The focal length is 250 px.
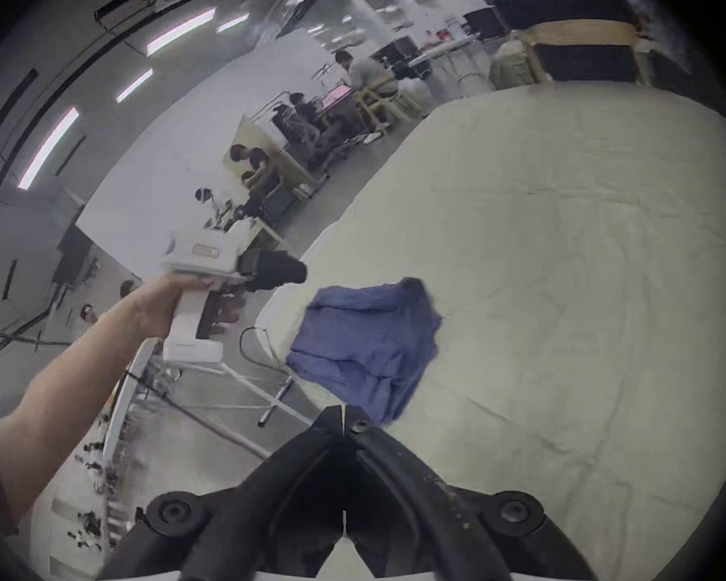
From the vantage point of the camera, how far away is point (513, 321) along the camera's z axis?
0.836ft

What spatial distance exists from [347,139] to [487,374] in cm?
395.4

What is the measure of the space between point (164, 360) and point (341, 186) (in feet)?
8.778

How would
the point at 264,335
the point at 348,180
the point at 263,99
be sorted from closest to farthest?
1. the point at 264,335
2. the point at 348,180
3. the point at 263,99

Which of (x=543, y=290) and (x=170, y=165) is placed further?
(x=170, y=165)

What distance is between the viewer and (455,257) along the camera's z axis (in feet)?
1.203

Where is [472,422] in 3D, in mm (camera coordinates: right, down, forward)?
(119, 138, 220)

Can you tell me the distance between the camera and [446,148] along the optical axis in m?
0.584

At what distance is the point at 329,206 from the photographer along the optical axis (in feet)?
8.026

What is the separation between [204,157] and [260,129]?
6.358ft

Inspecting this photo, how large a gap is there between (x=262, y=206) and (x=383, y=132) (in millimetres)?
1873

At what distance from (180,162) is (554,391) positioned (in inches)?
201.14

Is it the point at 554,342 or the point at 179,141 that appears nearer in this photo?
the point at 554,342

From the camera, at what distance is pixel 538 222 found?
0.296m

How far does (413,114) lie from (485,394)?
11.825 ft

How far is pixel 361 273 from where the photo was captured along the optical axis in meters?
0.493

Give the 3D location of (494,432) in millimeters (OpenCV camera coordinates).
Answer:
(137, 141, 199)

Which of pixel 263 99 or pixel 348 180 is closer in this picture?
pixel 348 180

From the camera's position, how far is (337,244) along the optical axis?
0.632 m

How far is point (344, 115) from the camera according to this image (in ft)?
9.986

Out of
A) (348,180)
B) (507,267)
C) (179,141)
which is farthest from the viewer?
(179,141)

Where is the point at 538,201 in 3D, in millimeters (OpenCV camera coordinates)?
(282, -144, 312)

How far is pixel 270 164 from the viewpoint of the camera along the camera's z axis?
8.832ft
